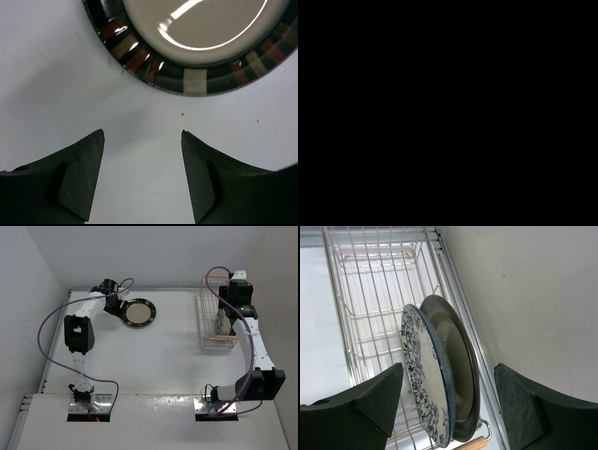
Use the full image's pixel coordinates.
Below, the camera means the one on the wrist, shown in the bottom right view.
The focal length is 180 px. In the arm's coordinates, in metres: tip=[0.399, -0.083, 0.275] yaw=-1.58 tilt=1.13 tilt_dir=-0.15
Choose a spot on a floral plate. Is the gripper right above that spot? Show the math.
Floral plate: at (422, 380)
Going straight down, the gripper lands at: (435, 371)
Offset right in the picture: about 0.009 m (measured parallel to the ground, though from here the point appears left of the landing spot)
Offset up in the picture: about -0.002 m
Picture right, in the arm's axes = (cos(yaw), sin(yaw)) = (cos(-1.58), sin(-1.58)) = (-0.009, -1.000)
Picture up, in the arm's axes = (-sin(yaw), cos(yaw)) = (1.000, -0.009)
Move = offset right * picture right + offset up * picture up = 0.009 * (-0.009, -1.000) + (-0.002) * (1.000, -0.009) = (-0.002, -0.009) m
New position = tip + move = (0.399, -0.083) + (-0.002, -0.009) = (0.397, -0.092) m
Distance to move = sqrt((-0.002)^2 + (-0.009)^2) = 0.009 m
Lined up (within 0.02 m)? 0.009 < 0.02, so yes
